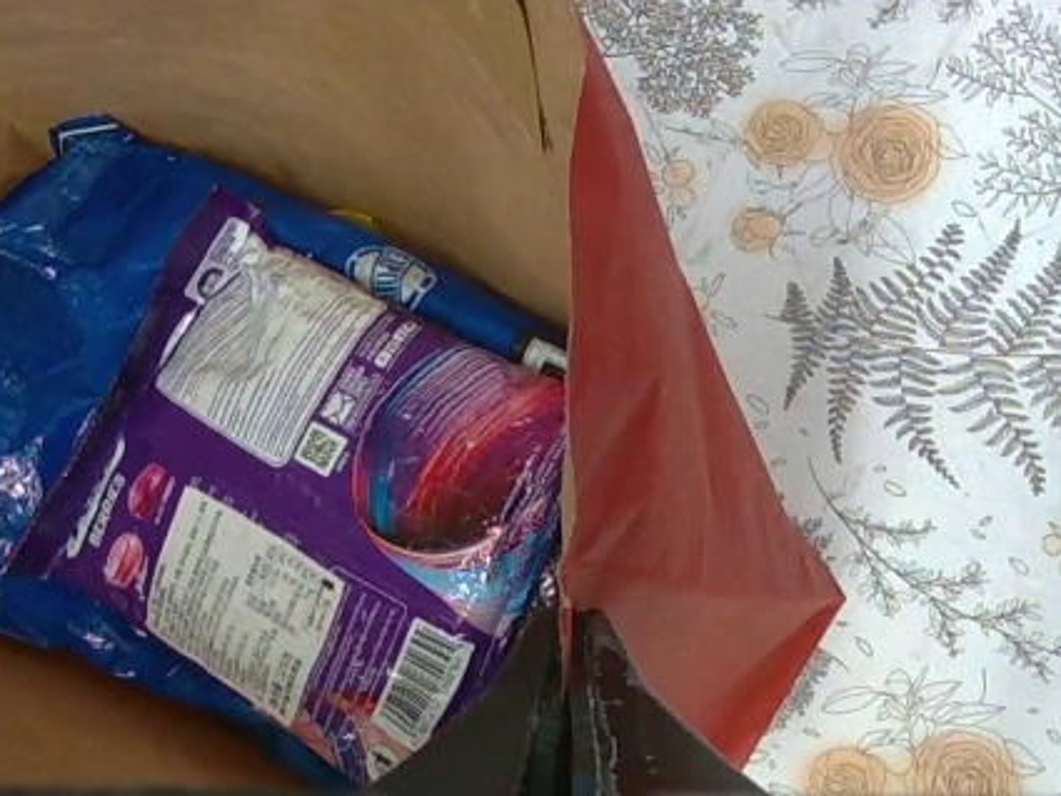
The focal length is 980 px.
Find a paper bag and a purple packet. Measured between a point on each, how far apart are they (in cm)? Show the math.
Paper bag: pixel (380, 53), depth ≈ 21.9 cm
Purple packet: pixel (308, 490), depth ≈ 26.7 cm
Gap across the image ≈ 10.2 cm
Depth gap = 26.7 - 21.9 = 4.8 cm
Distance = √(gap across the image² + depth gap²) = √(10.2² + 4.8²) = 11.3 cm
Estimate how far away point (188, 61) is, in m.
0.260
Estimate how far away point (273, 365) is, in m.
0.271
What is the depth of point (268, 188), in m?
0.307
